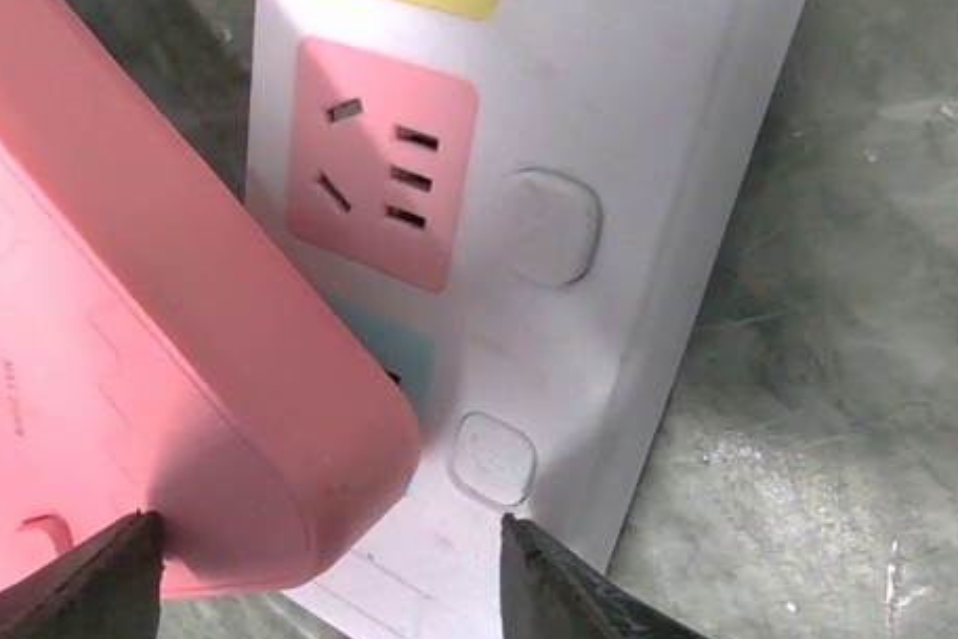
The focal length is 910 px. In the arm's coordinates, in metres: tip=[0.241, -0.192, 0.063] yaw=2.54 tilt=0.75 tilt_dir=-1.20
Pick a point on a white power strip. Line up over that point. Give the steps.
White power strip: at (513, 85)
Spot straight below the gripper: (328, 528)
Gap right in the picture ≈ 0.015 m
Gap up in the picture ≈ 0.068 m
Picture right, in the arm's axes = (cos(yaw), sin(yaw)) = (cos(2.54), sin(2.54)) = (-0.824, 0.566)
Picture up, in the arm's axes = (-sin(yaw), cos(yaw)) = (-0.566, -0.824)
Move = gap right × picture right + gap up × picture up = 0.015 × (-0.824, 0.566) + 0.068 × (-0.566, -0.824) = (-0.051, -0.048) m
Target = tip + move = (0.241, -0.192) + (-0.051, -0.048) = (0.190, -0.240) m
Distance to move = √((-0.051)² + (-0.048)²) = 0.070 m
Lined up already (within 0.02 m)? 0.070 ≥ 0.02, so no
